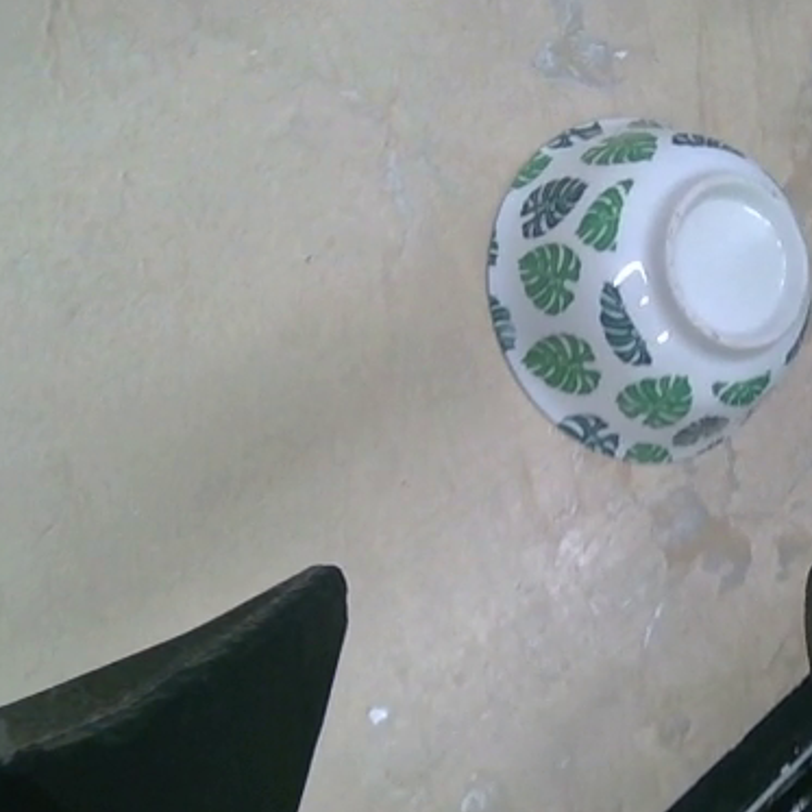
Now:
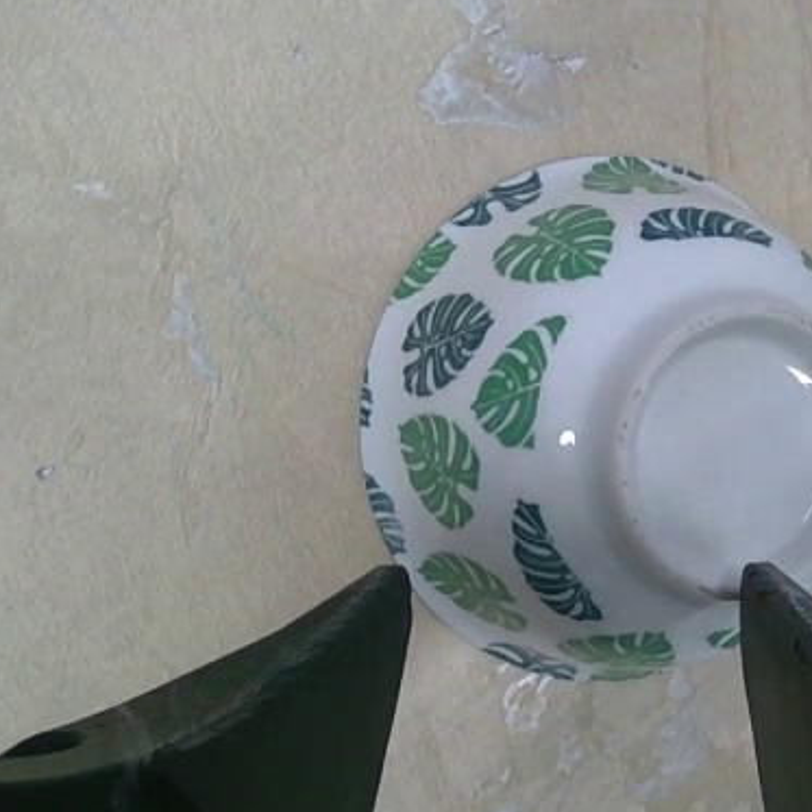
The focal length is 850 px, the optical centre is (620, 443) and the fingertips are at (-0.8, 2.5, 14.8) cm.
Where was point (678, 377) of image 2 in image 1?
[698, 216]
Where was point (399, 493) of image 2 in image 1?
[515, 303]
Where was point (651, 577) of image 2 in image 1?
[685, 325]
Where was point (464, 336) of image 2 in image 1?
[568, 197]
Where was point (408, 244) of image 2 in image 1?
[523, 152]
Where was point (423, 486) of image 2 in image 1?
[536, 292]
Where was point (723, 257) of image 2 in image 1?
[719, 157]
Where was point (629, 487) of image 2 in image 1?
[673, 267]
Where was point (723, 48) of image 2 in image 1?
[709, 55]
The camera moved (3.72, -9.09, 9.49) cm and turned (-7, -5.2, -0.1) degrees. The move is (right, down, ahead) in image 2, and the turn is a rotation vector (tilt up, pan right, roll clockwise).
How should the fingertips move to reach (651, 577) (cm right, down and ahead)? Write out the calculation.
Same point in image 1: (685, 325)
Lens distortion: small
Without the rotation = (685, 325) rotated by (7, 5.2, 0.1) degrees = (766, 215)
Disparity in y = 215 − 577 = -362 px
Pixels from centre = 215 − 443 = -228 px
Depth = (focal length × move down − pixels from centre × move ahead) / disparity = (850 × (-9.09) − (-228) × 9.49) / (-362) = (-7726.5 − (-2163.72)) / (-362) = -5562.78 / (-362) = 15.4 cm
Right of the camera = (x − centre x) × depth / focal length = (651 − 620) × 15.4 / 850 = 0.6 cm
Down from the camera = (y − centre y) × depth / focal length = (577 − 443) × 15.4 / 850 = 2.4 cm
Offset = (right, down, depth) − fingertips = (0.6, 2.4, 15.4) − (-0.8, 2.5, 14.8) = (1.4, -0.1, 0.6) cm
Between the fingers? yes
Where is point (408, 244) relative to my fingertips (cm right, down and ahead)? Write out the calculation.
Same point in image 1: (523, 152)
Lens distortion: small
Without the rotation = (523, 152) rotated by (7, 5.2, 0.1) degrees = (598, 32)
Disparity in y = 32 − 244 = -212 px
Pixels from centre = 32 − 443 = -411 px
Depth = (focal length × move down − pixels from centre × move ahead) / disparity = (850 × (-9.09) − (-411) × 9.49) / (-212) = (-7726.5 − (-3900.39)) / (-212) = -3826.11 / (-212) = 18.0 cm
Right of the camera = (x − centre x) × depth / focal length = (408 − 620) × 18.0 / 850 = -4.5 cm
Down from the camera = (y − centre y) × depth / focal length = (244 − 443) × 18.0 / 850 = -4.2 cm
Offset = (right, down, depth) − fingertips = (-4.5, -4.2, 18.0) − (-0.8, 2.5, 14.8) = (-3.7, -6.7, 3.2) cm
Between the fingers? no
